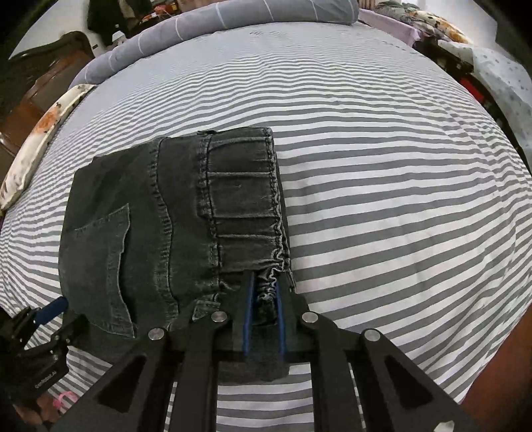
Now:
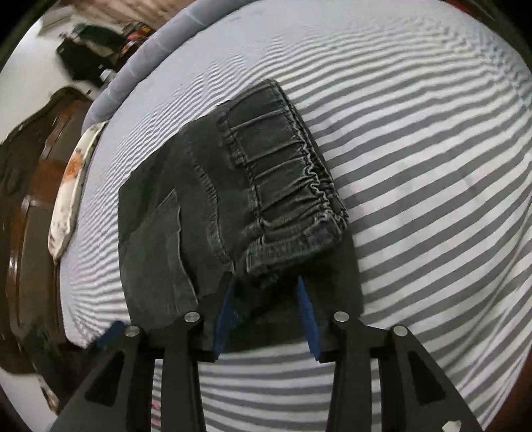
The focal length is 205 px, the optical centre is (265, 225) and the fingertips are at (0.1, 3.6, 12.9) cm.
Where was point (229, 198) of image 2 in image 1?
[186, 243]
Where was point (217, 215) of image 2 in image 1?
[169, 254]
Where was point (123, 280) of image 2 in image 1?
[60, 272]
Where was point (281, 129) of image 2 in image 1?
[260, 196]
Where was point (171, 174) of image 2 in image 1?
[129, 186]
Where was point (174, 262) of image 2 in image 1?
[113, 282]
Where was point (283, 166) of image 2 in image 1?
[252, 238]
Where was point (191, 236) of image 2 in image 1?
[135, 263]
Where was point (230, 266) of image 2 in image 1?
[174, 307]
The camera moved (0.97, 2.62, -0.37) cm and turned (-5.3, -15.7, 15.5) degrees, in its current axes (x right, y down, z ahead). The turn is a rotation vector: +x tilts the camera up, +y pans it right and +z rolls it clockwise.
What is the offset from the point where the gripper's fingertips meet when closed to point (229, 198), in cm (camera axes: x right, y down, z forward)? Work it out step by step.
Match in image 1: (186, 243)
Lens distortion: small
Corrected for the turn = (186, 243) rotated by (5.3, 15.7, -15.5) degrees = (250, 235)
Parallax in y = 235 - 198 = 37 px
Pixels from centre = 235 - 225 = 10 px
Depth = (focal length · move down - pixels from centre · move ahead) / parallax = (205 · 2.62 - 10 · (-0.37)) / 37 = (537.1 - (-3.7)) / 37 = 540.8 / 37 = 14.6 cm
Right of the camera = (x - centre x) · depth / focal length = (229 - 265) · 14.6 / 205 = -2.6 cm
Down from the camera = (y - centre y) · depth / focal length = (198 - 225) · 14.6 / 205 = -1.9 cm
Offset = (right, down, depth) - fingertips = (-2.6, -1.9, 14.6) - (0.1, 3.6, 12.9) = (-2.7, -5.5, 1.7) cm
Between the fingers? no
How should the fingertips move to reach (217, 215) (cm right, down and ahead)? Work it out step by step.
Match in image 1: (169, 254)
Lens distortion: too large to triangulate
Estimated depth ≈ 14.7 cm
Right of the camera = (x - centre x) · depth / focal length = (217 - 265) · 14.7 / 205 = -3.4 cm
Down from the camera = (y - centre y) · depth / focal length = (215 - 225) · 14.7 / 205 = -0.7 cm
Offset = (right, down, depth) - fingertips = (-3.4, -0.7, 14.7) - (0.1, 3.6, 12.9) = (-3.5, -4.3, 1.8) cm
Between the fingers? no
